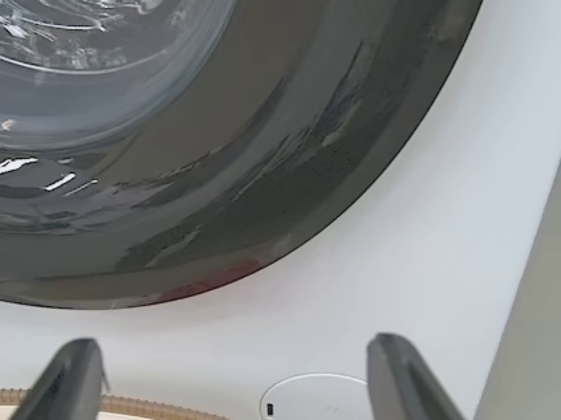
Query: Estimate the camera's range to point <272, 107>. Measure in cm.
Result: Roughly 31.2 cm.
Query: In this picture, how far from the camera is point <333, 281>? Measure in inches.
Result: Roughly 16.3 in.
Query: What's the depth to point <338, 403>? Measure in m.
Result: Estimated at 0.491 m.
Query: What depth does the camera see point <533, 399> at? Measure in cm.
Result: 58.6 cm or so.
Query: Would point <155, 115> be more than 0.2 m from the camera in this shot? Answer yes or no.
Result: yes
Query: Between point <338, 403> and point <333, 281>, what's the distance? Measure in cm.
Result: That's roughly 12.7 cm.
